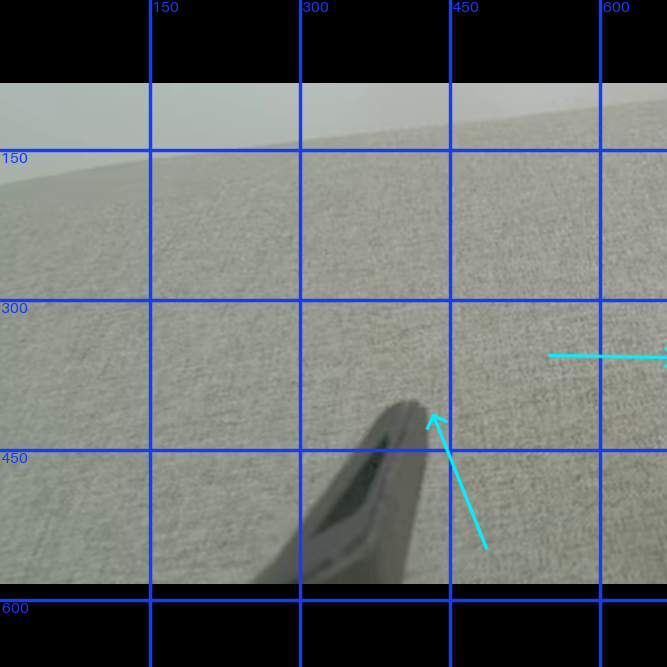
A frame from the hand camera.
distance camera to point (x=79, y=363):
22.0 cm
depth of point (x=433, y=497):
14.9 cm
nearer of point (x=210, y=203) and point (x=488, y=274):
Point (x=488, y=274)
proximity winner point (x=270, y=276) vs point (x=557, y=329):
Point (x=557, y=329)
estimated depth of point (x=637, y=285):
18.5 cm
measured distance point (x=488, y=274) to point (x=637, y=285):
3.9 cm
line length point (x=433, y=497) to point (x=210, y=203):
16.7 cm
